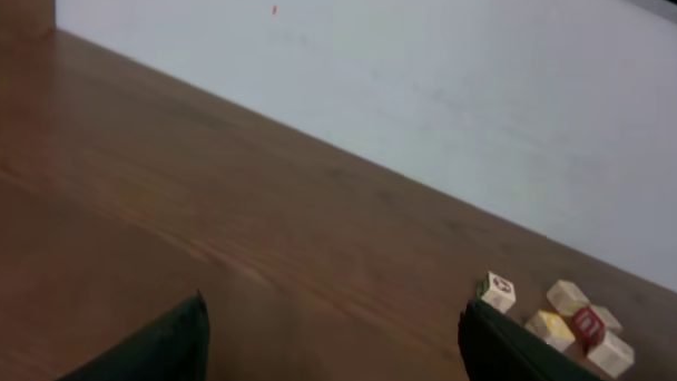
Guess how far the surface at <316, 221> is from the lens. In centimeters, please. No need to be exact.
42 cm
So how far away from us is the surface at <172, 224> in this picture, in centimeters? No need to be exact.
33 cm
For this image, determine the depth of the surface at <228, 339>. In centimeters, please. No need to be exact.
26 cm
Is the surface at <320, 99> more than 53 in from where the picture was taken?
no
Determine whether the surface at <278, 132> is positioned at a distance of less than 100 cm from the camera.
yes
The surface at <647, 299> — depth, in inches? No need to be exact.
23 in
